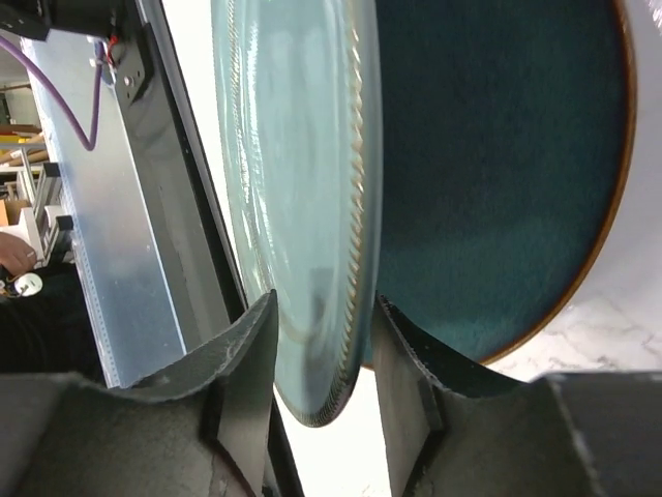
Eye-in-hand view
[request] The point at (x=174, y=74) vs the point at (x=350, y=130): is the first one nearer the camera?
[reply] no
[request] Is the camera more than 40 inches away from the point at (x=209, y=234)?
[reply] no
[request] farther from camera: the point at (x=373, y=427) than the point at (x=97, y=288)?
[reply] no
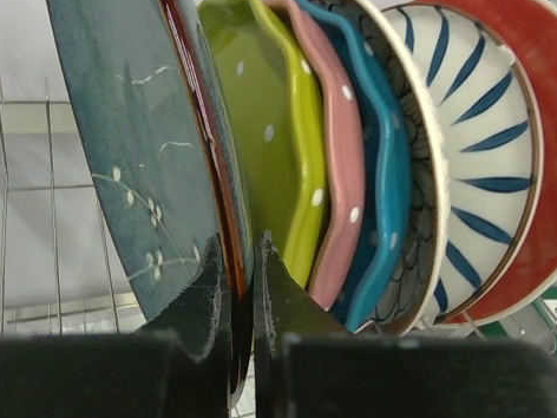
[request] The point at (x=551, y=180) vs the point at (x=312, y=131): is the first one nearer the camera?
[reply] no
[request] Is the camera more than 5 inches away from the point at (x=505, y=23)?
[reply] yes
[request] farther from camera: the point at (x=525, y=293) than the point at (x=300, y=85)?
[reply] yes
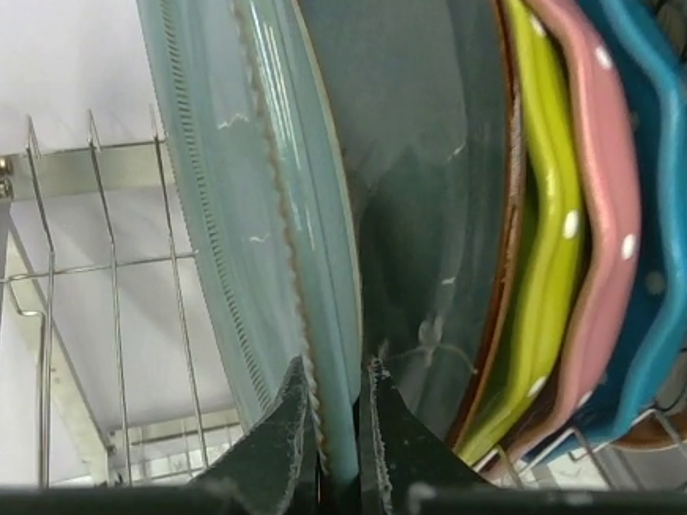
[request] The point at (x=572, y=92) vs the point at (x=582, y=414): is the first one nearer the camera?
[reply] yes
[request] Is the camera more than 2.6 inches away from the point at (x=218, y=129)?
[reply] yes
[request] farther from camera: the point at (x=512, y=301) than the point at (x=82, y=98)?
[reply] no
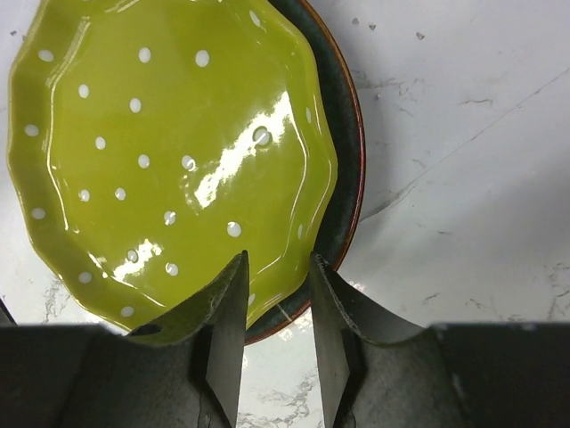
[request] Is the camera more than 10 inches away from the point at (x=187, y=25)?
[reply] no
